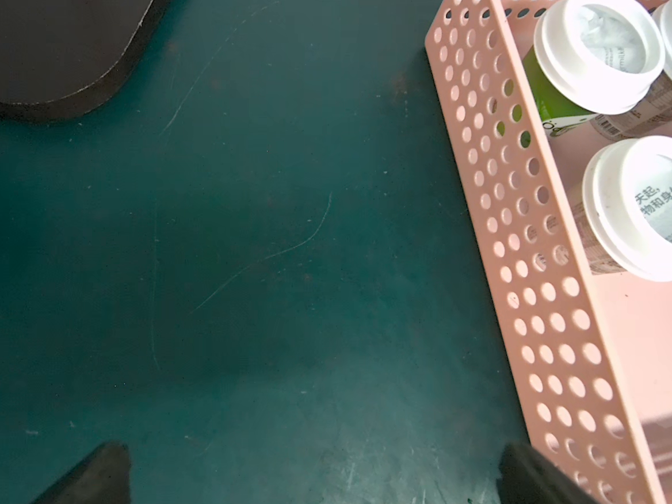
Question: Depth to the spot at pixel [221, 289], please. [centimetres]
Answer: ~21.9 cm

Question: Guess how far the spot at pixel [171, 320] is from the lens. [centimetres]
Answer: ~20.9 cm

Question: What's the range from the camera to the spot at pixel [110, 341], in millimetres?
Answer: ~200 mm

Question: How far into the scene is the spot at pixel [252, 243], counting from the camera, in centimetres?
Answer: ~22.9 cm

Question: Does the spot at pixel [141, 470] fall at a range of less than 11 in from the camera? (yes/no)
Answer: yes

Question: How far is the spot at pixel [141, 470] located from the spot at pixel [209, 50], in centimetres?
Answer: ~23.8 cm

